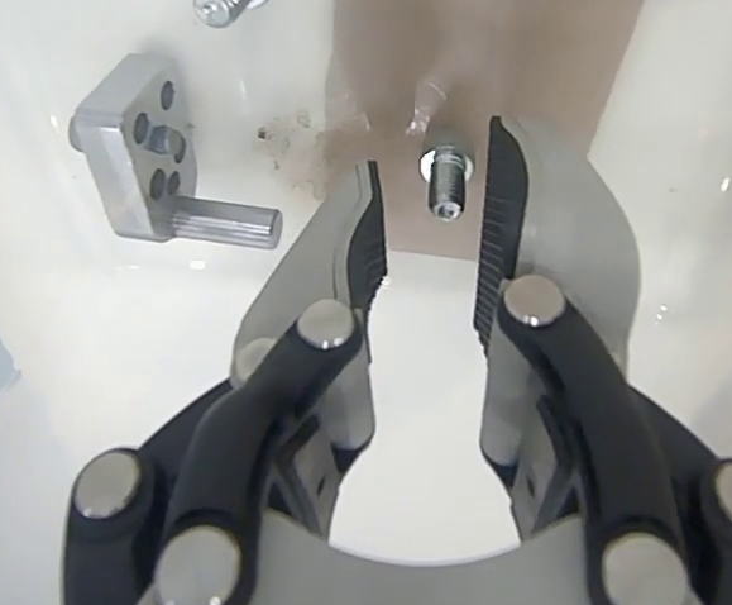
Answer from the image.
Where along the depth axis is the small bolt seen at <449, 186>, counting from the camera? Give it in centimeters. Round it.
13 centimeters
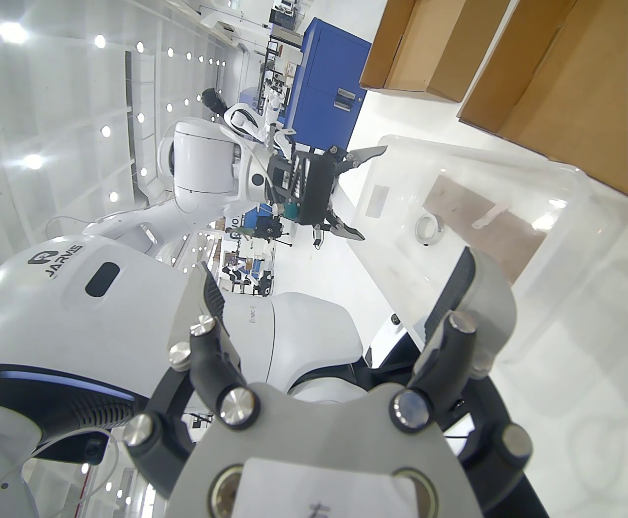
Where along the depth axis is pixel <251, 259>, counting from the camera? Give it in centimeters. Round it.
431 centimeters
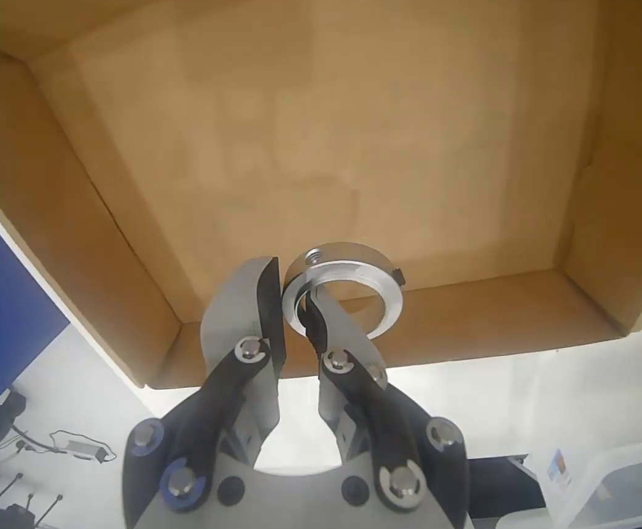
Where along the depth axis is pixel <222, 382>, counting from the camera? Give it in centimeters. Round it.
8 centimeters
